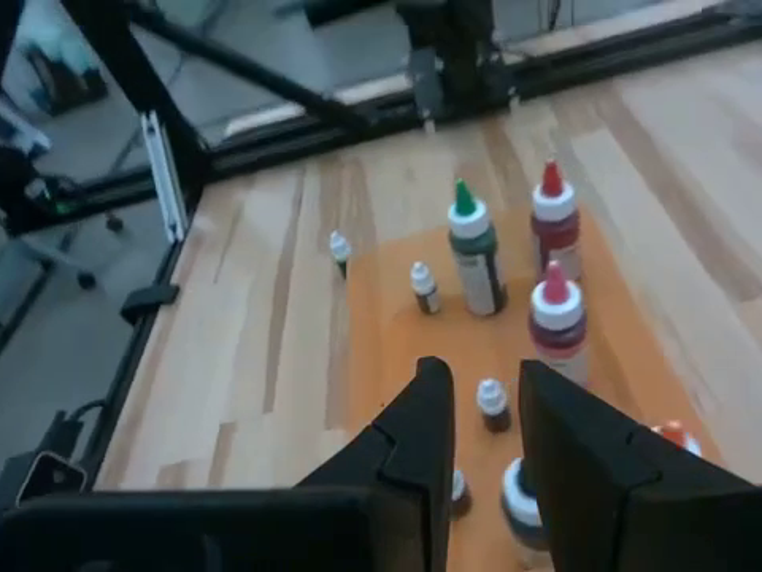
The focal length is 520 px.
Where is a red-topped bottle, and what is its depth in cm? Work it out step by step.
Position in the image: (556, 215)
Opposite edges: (530, 220), (578, 218)
Size in pixels = sqrt((578 - 530)^2 + (220 - 218)^2) = 48 px
True size: about 3.2 cm
Distance from the camera = focal length * true size / size in pixels = 520 * 3.2 / 48 = 34.7 cm
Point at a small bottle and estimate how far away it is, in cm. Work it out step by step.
Position in the image: (556, 323)
Opposite edges: (529, 323), (586, 323)
Size in pixels = 586 - 529 = 57 px
True size: about 3.2 cm
Distance from the camera = focal length * true size / size in pixels = 520 * 3.2 / 57 = 29.2 cm
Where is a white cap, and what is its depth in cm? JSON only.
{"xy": [492, 402], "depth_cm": 32.4}
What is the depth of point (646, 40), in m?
0.65
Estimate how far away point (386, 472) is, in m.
0.06
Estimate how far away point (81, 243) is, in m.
2.41
